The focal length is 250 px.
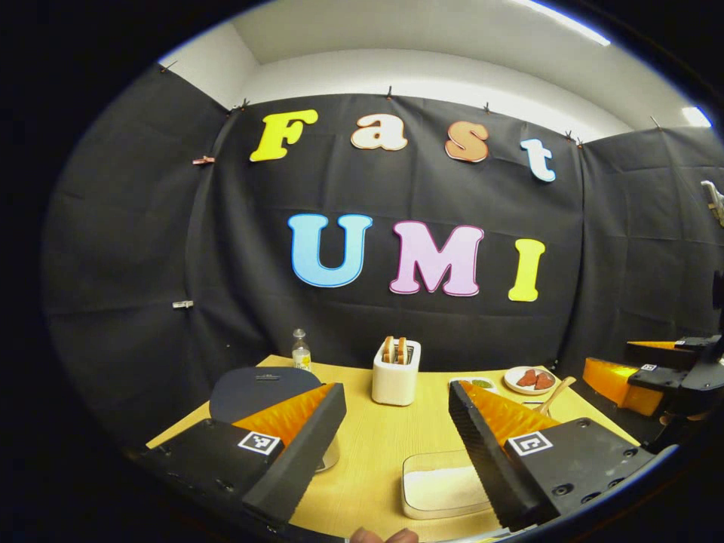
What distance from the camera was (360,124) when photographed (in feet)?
2.90

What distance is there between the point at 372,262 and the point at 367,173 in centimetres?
40.9

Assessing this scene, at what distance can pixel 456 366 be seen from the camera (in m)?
0.89

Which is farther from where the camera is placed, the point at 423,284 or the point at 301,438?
the point at 423,284

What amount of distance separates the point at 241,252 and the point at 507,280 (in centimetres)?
111.6

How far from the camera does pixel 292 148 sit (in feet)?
3.03

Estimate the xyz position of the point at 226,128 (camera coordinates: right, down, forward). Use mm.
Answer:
(-777, -864, 936)

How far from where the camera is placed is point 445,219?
870 mm

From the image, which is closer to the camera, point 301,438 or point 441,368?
point 301,438

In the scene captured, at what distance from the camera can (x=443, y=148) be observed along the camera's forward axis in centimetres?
85.0

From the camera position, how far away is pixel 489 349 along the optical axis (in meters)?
0.87

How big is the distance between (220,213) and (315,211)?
0.48 metres

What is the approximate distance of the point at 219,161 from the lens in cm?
94.7

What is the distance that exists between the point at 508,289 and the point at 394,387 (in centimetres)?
63.3

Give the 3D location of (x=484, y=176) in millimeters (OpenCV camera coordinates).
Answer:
(489, -457, 832)

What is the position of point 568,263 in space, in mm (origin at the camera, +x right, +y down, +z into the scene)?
(888, -47, 768)

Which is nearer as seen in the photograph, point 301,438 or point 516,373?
point 301,438

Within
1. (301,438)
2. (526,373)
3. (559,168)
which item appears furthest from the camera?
(559,168)

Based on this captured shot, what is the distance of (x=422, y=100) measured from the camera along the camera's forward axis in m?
0.83

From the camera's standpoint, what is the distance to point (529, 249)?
2.661 ft

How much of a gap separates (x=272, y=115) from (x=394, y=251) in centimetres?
101.2

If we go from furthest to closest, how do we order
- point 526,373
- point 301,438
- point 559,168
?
1. point 559,168
2. point 526,373
3. point 301,438

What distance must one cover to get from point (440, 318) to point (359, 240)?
1.534 feet
